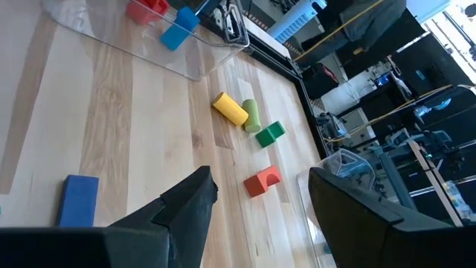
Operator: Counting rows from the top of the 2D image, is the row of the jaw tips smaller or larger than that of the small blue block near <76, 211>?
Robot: smaller
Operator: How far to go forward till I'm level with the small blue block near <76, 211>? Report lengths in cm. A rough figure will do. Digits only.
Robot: 7
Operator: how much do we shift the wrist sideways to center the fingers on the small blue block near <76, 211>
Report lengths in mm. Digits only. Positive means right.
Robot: -149
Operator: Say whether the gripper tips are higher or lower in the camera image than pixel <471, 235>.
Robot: higher
